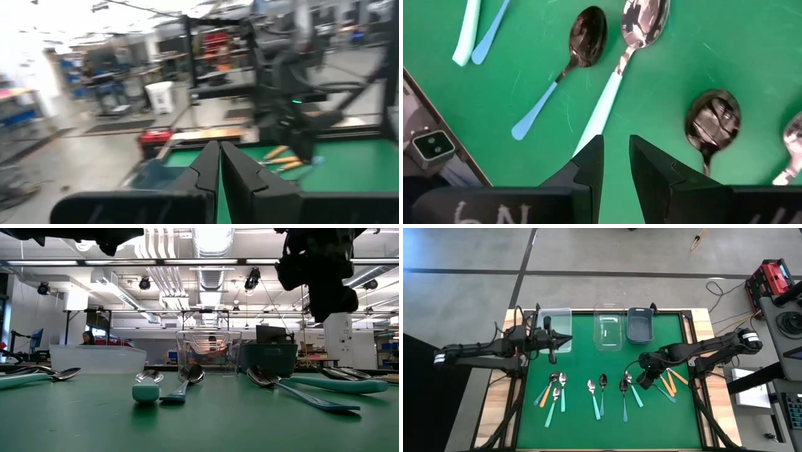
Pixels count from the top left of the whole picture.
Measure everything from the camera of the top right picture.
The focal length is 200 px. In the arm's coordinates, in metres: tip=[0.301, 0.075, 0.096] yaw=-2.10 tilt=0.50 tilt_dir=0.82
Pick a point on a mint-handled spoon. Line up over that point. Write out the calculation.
Mint-handled spoon: pixel (617, 74)
Where the gripper would land: (661, 107)
Offset right in the image ≈ -0.039 m
Offset up in the image ≈ 0.031 m
Image right, in the arm's axes = (cos(yaw), sin(yaw)) = (cos(-2.10), sin(-2.10)) = (-0.505, -0.863)
Image up, in the arm's axes = (-sin(yaw), cos(yaw)) = (0.863, -0.505)
Move = offset right × image right + offset up × image up = -0.039 × (-0.505, -0.863) + 0.031 × (0.863, -0.505) = (0.046, 0.018) m
Target = tip + move = (0.301, 0.075) + (0.046, 0.018) = (0.347, 0.093) m
Length of the move = √(0.046² + 0.018²) = 0.049 m
Lined up before the move (within 0.02 m)? 0.049 ≥ 0.02, so no
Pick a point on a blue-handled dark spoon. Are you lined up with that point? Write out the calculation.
Blue-handled dark spoon: pixel (581, 46)
Where the gripper would land: (661, 107)
Offset right in the image ≈ -0.074 m
Offset up in the image ≈ 0.057 m
Image right, in the arm's axes = (cos(yaw), sin(yaw)) = (cos(-2.10), sin(-2.10)) = (-0.505, -0.863)
Image up, in the arm's axes = (-sin(yaw), cos(yaw)) = (0.863, -0.505)
Move = offset right × image right + offset up × image up = -0.074 × (-0.505, -0.863) + 0.057 × (0.863, -0.505) = (0.087, 0.035) m
Target = tip + move = (0.301, 0.075) + (0.087, 0.035) = (0.388, 0.110) m
Length of the move = √(0.087² + 0.035²) = 0.094 m
Lined up (within 0.02 m)? 0.094 ≥ 0.02, so no
